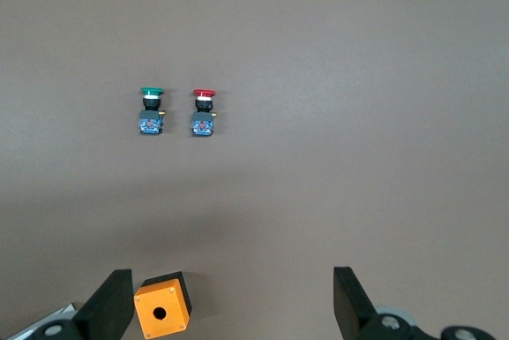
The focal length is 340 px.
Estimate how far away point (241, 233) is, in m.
0.62
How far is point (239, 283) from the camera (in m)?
0.63
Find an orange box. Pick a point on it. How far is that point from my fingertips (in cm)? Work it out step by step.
Where the fingertips would meet: at (233, 274), depth ≈ 16.4 cm
Orange box: at (162, 305), depth ≈ 56.5 cm
Forward = object depth - fingertip depth = 56.5 - 16.4 = 40.1 cm
Right of the fingertips ≈ -14.5 cm
Down from the fingertips ≈ 19.9 cm
Total distance = sqrt(forward^2 + right^2 + down^2) = sqrt(40.1^2 + (-14.5)^2 + 19.9^2) = 47.1 cm
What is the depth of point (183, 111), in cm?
60.5
